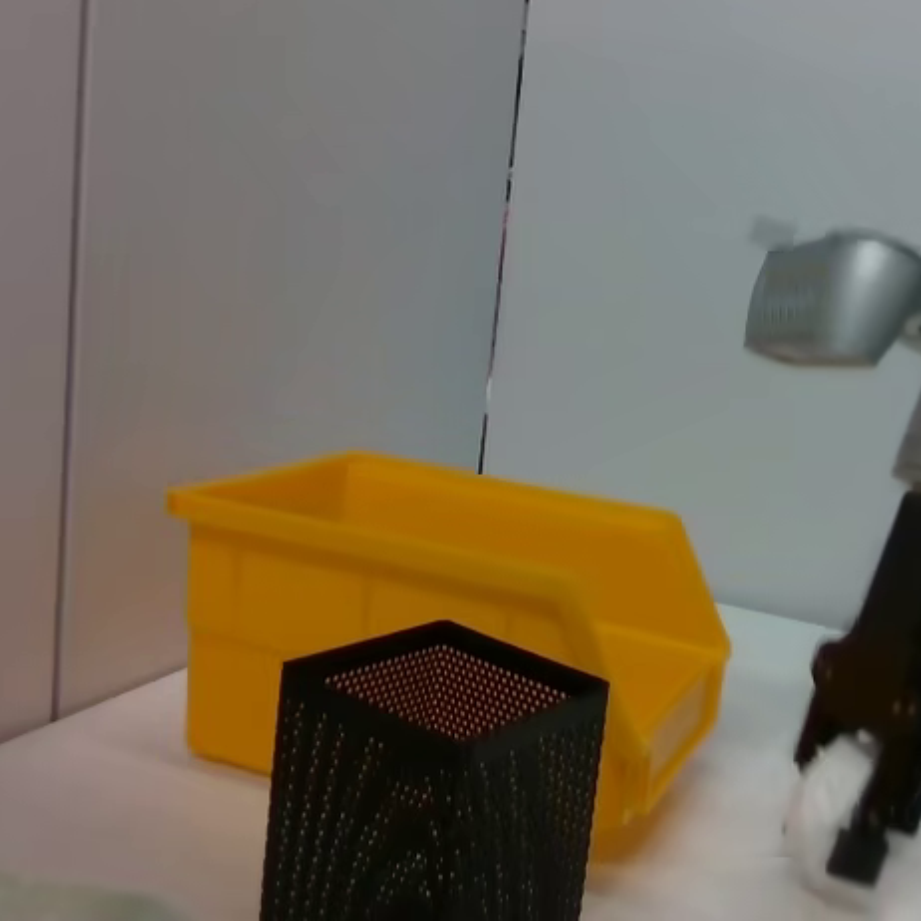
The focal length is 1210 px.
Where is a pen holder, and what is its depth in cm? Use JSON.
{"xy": [439, 750], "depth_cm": 32.5}
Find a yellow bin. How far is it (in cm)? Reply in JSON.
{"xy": [337, 551], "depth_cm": 48.3}
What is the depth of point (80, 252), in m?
0.52
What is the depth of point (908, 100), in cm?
79.8
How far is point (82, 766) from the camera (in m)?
0.52
